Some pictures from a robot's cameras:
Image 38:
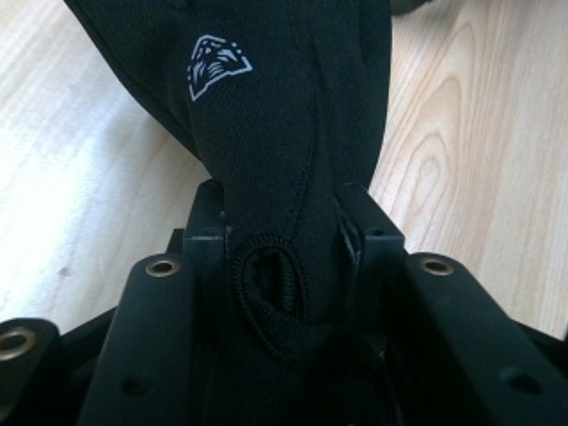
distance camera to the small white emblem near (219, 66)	0.09 metres
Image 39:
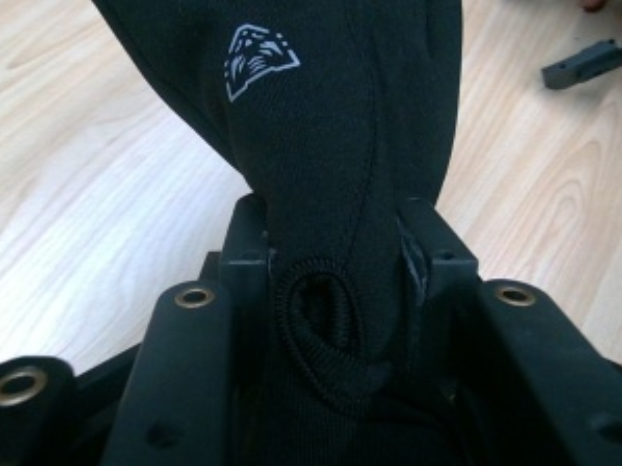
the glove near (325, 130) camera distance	0.09 metres
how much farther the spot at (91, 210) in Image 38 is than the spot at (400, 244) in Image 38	0.06 metres
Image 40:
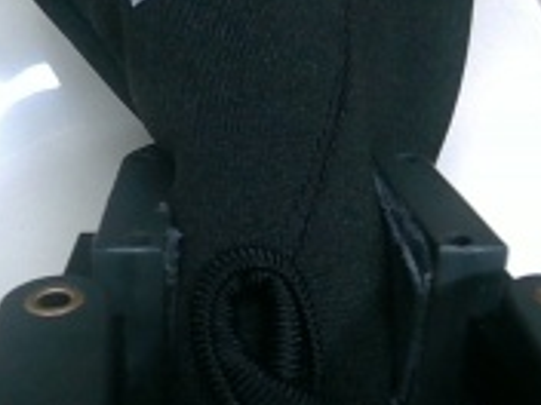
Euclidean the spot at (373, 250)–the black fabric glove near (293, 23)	0.03 metres
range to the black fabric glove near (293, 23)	0.09 metres
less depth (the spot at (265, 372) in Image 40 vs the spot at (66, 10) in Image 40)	the spot at (265, 372) in Image 40
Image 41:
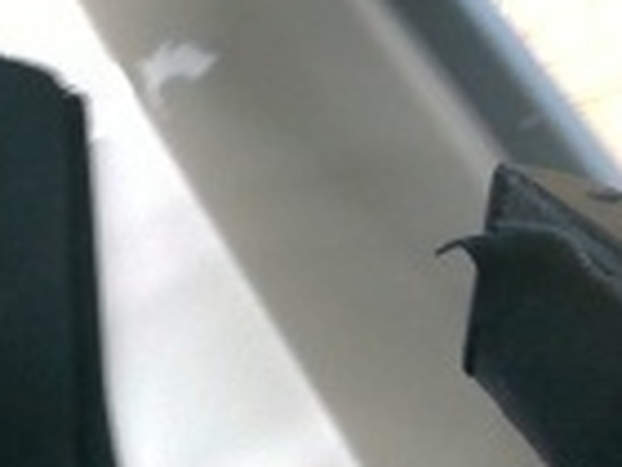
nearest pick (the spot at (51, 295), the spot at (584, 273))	the spot at (584, 273)
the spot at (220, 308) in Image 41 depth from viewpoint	0.20 metres
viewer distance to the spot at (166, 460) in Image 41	0.18 metres
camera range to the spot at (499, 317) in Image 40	0.08 metres
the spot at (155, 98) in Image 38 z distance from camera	0.11 metres
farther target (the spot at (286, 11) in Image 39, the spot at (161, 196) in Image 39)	the spot at (161, 196) in Image 39
